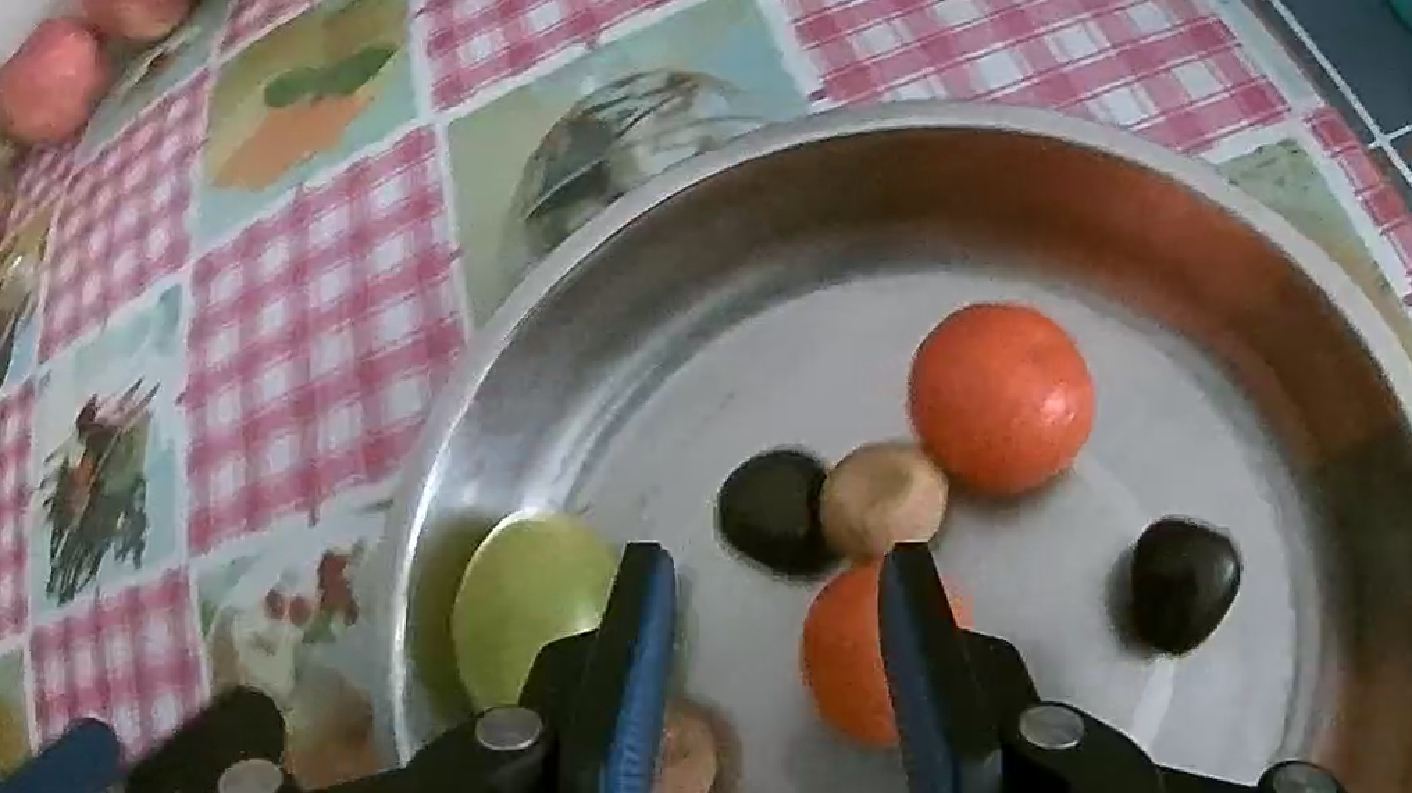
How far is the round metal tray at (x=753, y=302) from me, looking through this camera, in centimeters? 21.2 centimeters
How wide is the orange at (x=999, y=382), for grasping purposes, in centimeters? 3.7 centimeters
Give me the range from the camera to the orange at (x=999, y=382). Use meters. 0.161 meters
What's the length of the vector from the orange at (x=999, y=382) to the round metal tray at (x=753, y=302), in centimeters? 7.3 centimeters
